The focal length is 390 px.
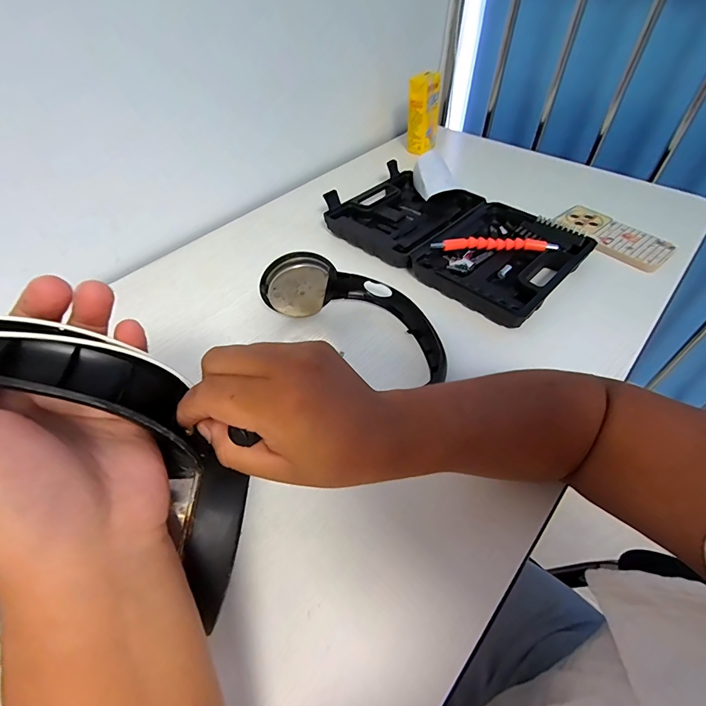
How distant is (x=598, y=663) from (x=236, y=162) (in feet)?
5.494

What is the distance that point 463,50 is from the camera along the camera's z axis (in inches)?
38.34

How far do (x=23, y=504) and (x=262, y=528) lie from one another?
0.734 ft

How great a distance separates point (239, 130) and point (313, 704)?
5.276ft

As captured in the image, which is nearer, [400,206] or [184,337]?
[184,337]

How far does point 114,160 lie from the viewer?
1.413 metres

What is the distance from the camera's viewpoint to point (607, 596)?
24.6cm

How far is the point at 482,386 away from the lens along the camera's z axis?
0.914 ft

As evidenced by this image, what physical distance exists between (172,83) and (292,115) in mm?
430

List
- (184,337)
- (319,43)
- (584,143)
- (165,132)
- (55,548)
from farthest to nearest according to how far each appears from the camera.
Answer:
1. (165,132)
2. (319,43)
3. (584,143)
4. (184,337)
5. (55,548)

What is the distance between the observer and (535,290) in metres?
0.476

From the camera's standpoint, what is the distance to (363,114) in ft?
3.982

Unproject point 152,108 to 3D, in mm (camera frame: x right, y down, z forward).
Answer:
(-703, -855, 1359)

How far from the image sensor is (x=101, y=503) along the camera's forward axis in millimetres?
139

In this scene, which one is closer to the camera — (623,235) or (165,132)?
(623,235)

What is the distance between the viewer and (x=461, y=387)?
0.269 meters

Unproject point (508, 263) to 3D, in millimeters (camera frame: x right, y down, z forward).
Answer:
(210, -121, 525)

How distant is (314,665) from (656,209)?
0.896 metres

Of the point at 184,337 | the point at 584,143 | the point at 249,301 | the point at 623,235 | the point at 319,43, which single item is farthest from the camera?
the point at 319,43

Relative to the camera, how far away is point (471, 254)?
0.559m

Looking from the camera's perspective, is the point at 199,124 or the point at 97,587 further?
the point at 199,124

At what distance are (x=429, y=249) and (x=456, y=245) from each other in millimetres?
37

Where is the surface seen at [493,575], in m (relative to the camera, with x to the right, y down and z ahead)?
(0.113, 0.179, 0.311)
